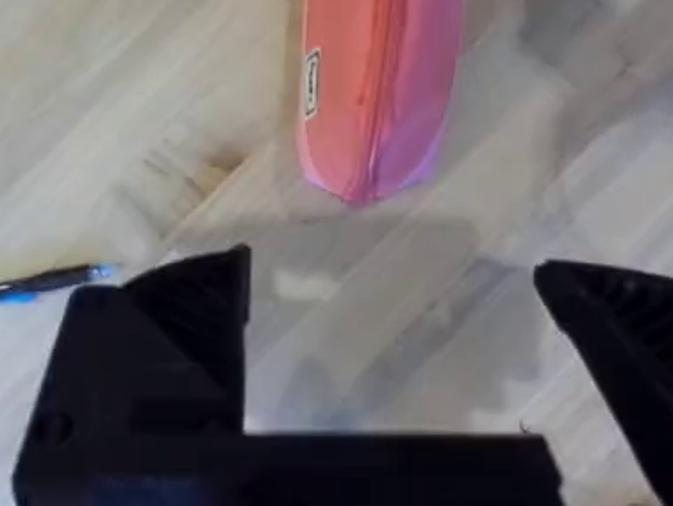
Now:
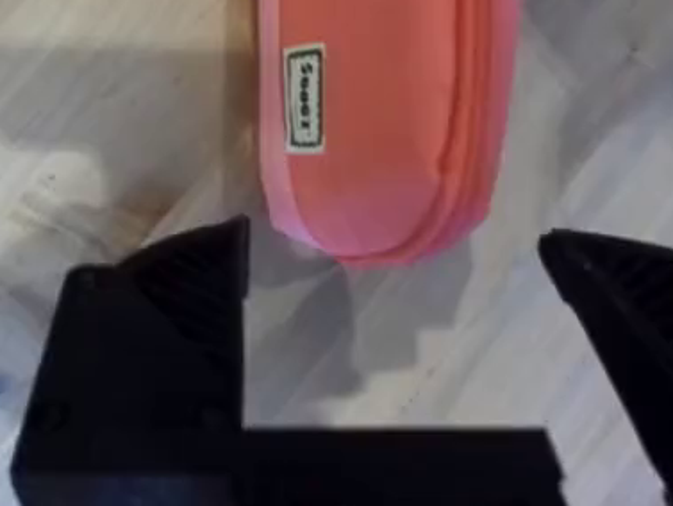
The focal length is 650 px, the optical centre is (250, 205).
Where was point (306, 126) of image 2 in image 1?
[310, 100]
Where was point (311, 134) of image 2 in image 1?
[312, 106]
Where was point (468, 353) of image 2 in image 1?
[466, 296]
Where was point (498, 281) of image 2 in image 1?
[495, 242]
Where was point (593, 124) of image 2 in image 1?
[587, 123]
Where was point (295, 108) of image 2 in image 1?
[310, 92]
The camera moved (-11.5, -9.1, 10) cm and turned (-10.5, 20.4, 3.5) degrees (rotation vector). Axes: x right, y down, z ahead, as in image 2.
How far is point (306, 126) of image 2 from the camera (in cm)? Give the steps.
Same point in image 1: (310, 100)
Lens distortion: small
Corrected for the turn = (310, 100) rotated by (10.5, -20.4, -3.5) degrees = (60, -31)
Shift in x = 60 - 306 = -246 px
Pixels from centre = 60 - 250 = -190 px
Depth = (focal length · move right - pixels from centre · move ahead) / shift = (650 · (-11.5) - (-190) · 10) / (-246) = (-7475 - (-1900)) / (-246) = -5575 / (-246) = 22.7 cm
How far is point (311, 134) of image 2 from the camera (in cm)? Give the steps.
Same point in image 1: (312, 106)
Lens distortion: small
Corrected for the turn = (312, 106) rotated by (10.5, -20.4, -3.5) degrees = (62, -24)
Shift in x = 62 - 311 = -249 px
Pixels from centre = 62 - 250 = -188 px
Depth = (focal length · move right - pixels from centre · move ahead) / shift = (650 · (-11.5) - (-188) · 10) / (-249) = (-7475 - (-1880)) / (-249) = -5595 / (-249) = 22.5 cm
